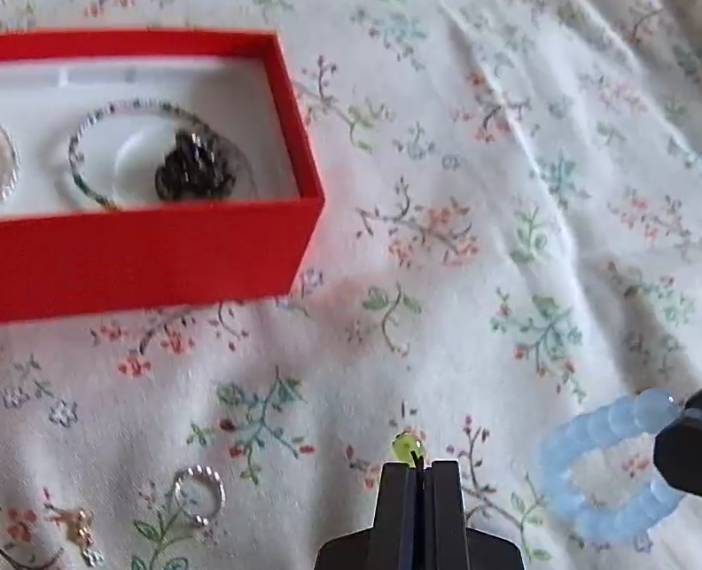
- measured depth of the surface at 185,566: 0.186m
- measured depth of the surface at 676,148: 0.384m
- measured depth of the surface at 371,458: 0.219m
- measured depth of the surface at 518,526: 0.220m
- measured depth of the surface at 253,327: 0.243m
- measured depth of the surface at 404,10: 0.376m
